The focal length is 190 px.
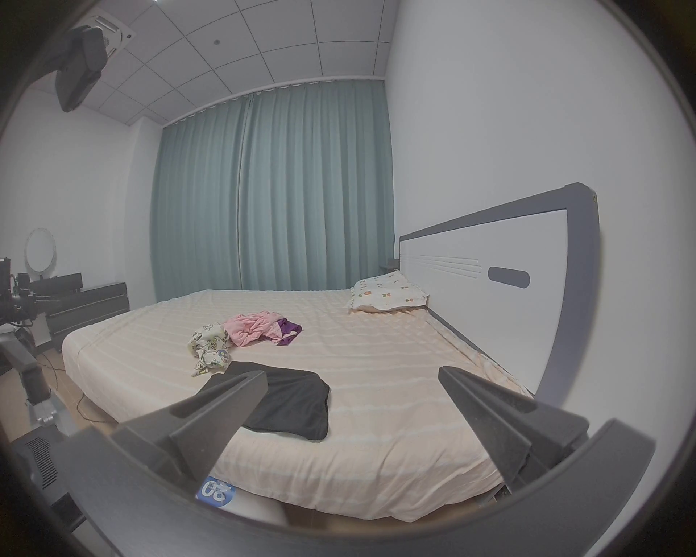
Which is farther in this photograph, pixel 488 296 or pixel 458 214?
pixel 458 214

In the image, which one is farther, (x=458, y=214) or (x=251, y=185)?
(x=251, y=185)

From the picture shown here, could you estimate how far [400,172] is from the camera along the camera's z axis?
148.5 centimetres

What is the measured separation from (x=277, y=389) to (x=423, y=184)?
3.908 ft

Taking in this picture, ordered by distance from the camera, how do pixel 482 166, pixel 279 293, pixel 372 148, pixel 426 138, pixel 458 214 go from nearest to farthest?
pixel 482 166 < pixel 458 214 < pixel 426 138 < pixel 279 293 < pixel 372 148

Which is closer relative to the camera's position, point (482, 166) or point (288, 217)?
point (482, 166)

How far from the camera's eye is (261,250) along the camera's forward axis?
1911 millimetres

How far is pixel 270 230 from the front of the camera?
188.1cm

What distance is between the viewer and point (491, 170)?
0.43m

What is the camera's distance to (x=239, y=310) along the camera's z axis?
1066 millimetres

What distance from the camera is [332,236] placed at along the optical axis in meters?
1.90

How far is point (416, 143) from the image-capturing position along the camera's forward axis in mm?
1034

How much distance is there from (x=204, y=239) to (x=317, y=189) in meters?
1.47

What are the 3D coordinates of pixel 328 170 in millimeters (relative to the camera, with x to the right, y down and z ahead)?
(-196, -1133, 1789)

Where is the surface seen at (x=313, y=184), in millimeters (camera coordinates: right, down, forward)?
(-349, -977, 1810)

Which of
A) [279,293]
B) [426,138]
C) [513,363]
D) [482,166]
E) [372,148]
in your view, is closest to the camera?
[513,363]

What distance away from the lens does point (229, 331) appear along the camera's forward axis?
0.62 metres

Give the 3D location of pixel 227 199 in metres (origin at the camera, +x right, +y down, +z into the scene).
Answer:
(-1.370, -0.905, 1.820)

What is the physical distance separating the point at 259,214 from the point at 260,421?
199.8 cm

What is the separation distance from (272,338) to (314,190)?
1.61 metres

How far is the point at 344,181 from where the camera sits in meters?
1.81

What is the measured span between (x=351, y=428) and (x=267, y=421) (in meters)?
0.16

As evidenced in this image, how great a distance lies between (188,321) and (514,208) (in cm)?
143.0
